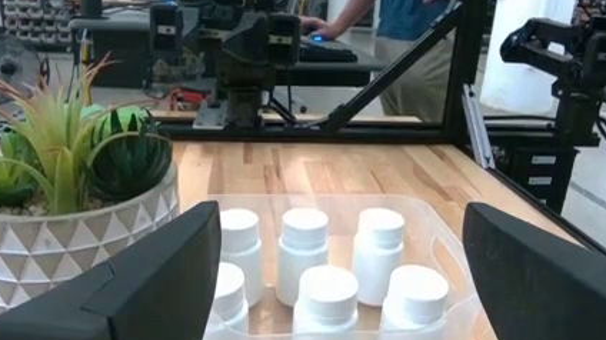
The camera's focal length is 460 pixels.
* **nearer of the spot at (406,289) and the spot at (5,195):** spot at (5,195)
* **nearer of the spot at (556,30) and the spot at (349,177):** spot at (349,177)
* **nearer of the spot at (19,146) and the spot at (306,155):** spot at (19,146)
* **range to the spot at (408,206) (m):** 0.461
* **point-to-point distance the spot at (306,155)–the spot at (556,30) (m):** 0.500
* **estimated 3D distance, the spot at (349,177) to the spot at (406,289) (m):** 0.368
